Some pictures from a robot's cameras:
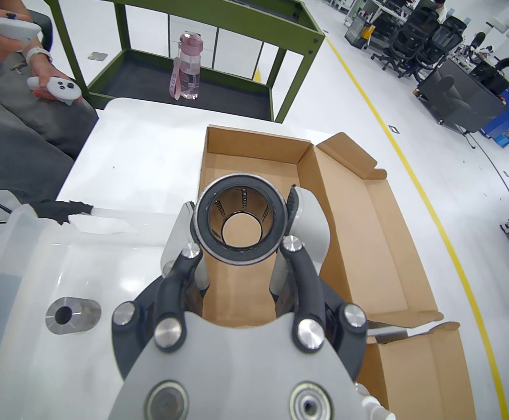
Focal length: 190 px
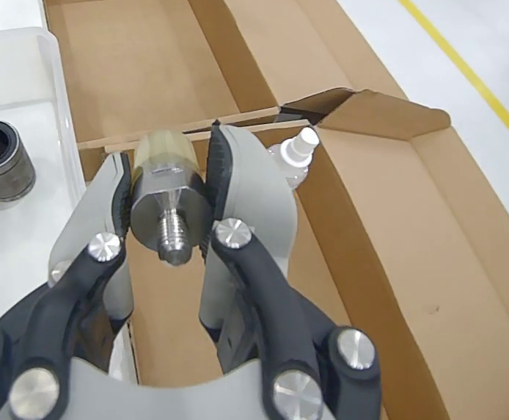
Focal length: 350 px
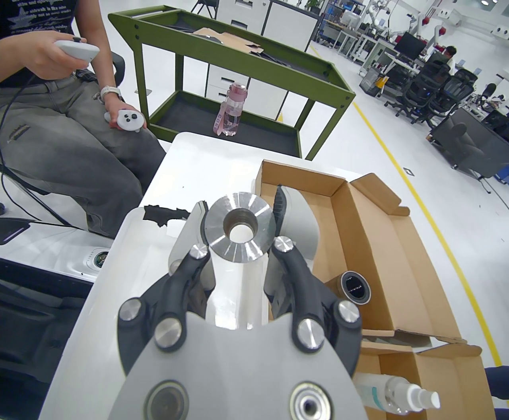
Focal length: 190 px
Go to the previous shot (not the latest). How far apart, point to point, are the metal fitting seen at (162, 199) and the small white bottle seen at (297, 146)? 0.6 ft.
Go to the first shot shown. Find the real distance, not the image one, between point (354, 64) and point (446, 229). 8.4 ft.
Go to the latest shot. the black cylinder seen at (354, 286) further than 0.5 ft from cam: Yes.
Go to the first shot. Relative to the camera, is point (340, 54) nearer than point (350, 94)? No.
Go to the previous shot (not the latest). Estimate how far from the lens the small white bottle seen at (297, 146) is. 0.9 ft.
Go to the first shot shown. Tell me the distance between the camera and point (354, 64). 8.6 ft.
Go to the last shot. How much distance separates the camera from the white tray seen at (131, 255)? 1.0 ft.
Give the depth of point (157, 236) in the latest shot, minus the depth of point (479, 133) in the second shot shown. -4.0 ft.
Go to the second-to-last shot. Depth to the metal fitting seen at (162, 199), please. 0.3 ft.
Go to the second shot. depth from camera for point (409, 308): 1.1 ft.
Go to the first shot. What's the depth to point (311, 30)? 1.4 ft.
